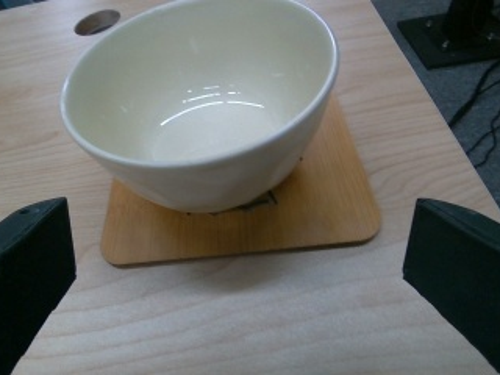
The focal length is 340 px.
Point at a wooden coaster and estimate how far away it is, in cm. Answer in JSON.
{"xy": [317, 213], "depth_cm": 16.6}
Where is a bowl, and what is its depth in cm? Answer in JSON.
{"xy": [196, 92], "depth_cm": 20.7}
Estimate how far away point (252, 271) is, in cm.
15.9
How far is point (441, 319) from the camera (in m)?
0.132
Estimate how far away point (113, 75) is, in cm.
18.2
